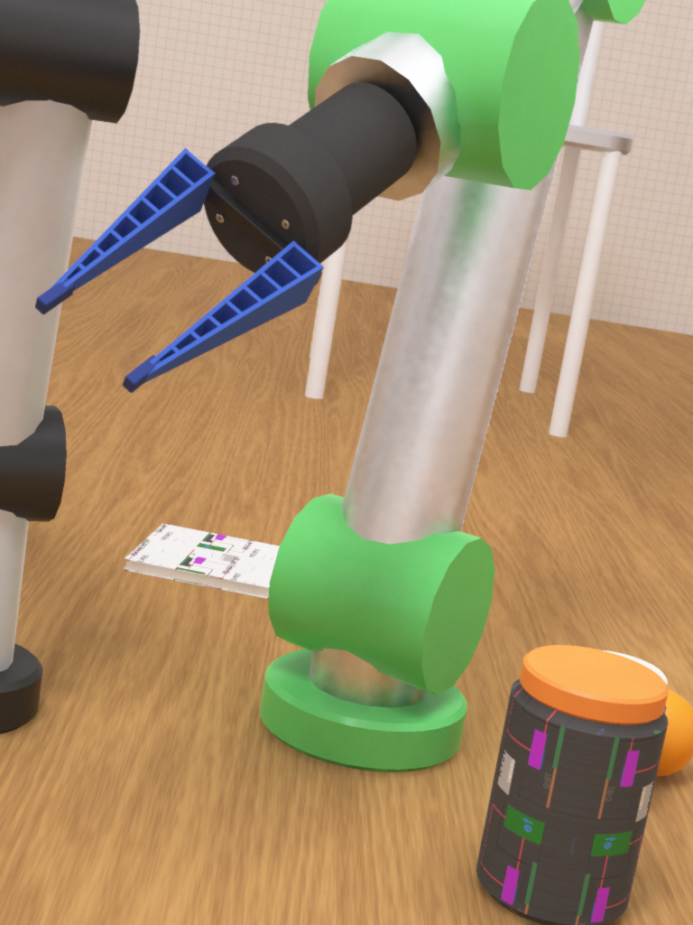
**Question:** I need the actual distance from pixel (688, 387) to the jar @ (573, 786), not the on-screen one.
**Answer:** Close to 2341 mm.

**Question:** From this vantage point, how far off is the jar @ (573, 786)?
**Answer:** Depth: 803 mm.

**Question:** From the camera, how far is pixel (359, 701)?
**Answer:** Somewhere near 1006 mm.

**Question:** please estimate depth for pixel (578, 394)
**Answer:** I'd say 2722 mm.

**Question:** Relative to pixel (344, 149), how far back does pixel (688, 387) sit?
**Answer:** The gap is 2292 mm.

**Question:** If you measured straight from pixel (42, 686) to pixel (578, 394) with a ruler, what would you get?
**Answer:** I get 1821 mm.

